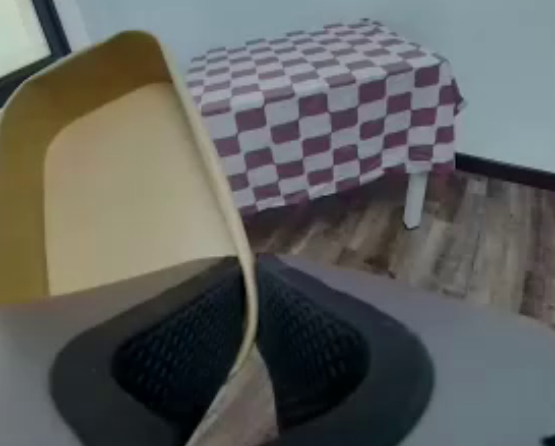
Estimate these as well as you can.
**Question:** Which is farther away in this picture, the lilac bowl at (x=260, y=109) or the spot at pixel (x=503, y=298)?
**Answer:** not in view

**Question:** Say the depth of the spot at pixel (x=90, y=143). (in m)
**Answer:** 0.160

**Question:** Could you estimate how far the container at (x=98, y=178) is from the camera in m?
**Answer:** 0.155

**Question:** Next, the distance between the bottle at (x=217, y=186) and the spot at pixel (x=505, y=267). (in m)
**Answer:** no bottle in view

